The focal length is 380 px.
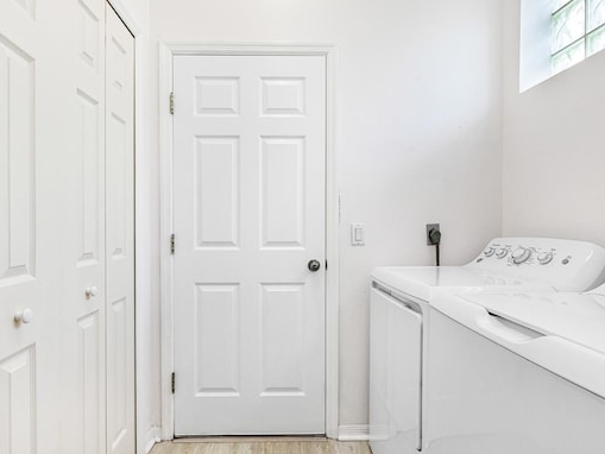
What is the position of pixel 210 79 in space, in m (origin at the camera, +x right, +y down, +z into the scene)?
(-0.46, -0.75, 1.95)

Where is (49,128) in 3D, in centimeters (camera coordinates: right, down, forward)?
(-72, -28, 107)

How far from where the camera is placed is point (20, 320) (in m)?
0.92

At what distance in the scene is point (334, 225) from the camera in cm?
195

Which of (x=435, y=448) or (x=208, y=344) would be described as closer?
(x=435, y=448)

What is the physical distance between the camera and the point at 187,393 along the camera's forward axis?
1.92 m

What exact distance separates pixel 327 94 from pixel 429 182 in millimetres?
690

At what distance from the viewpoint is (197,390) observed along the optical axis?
1924 millimetres

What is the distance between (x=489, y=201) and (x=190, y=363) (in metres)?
1.74

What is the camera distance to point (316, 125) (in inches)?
77.3

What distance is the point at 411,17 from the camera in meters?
2.01

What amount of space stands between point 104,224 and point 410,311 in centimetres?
117

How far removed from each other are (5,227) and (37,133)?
0.92ft

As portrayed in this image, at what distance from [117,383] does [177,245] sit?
2.24 ft

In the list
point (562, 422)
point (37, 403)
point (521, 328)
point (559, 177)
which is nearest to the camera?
point (562, 422)

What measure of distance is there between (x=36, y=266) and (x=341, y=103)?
1.52 meters

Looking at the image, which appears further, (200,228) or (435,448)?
(200,228)

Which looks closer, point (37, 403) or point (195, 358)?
point (37, 403)

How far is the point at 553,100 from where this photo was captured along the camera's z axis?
167 cm

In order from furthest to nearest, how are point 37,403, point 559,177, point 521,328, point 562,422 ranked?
point 559,177, point 37,403, point 521,328, point 562,422

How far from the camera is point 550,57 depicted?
1.86 metres

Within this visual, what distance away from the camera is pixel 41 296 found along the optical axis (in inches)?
40.6

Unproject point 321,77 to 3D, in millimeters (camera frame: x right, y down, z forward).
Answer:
(94, -753, 1967)
